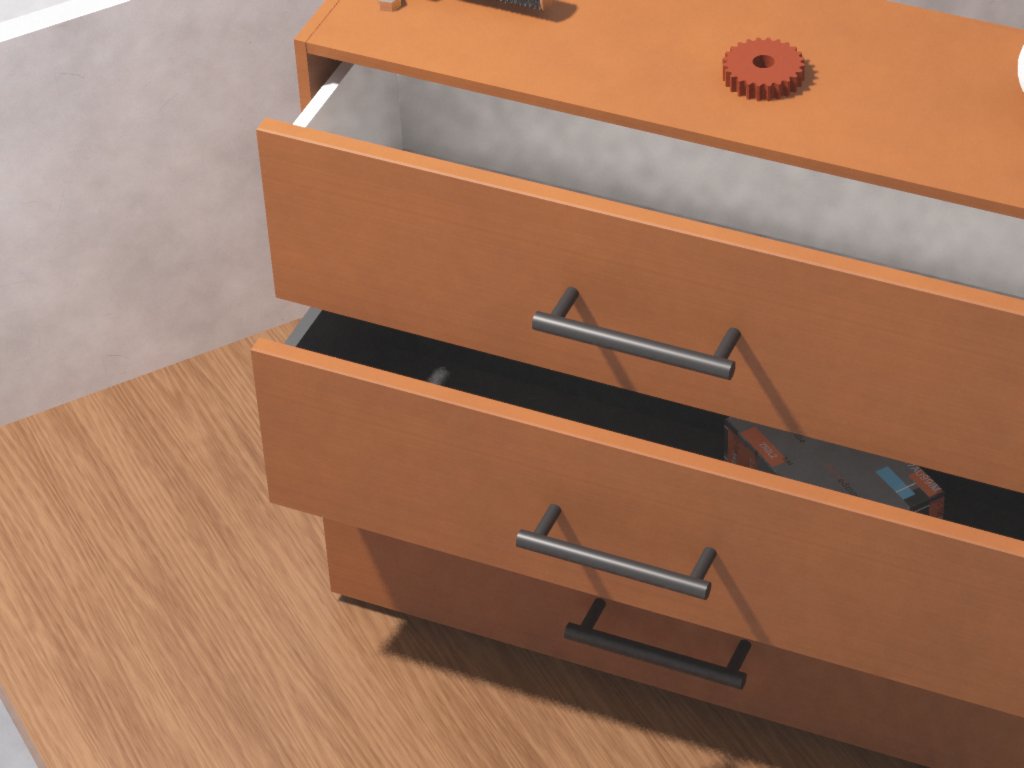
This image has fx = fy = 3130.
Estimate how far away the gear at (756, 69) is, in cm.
177.8
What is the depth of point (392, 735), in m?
2.001
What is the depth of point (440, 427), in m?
1.841
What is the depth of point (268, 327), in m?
2.300
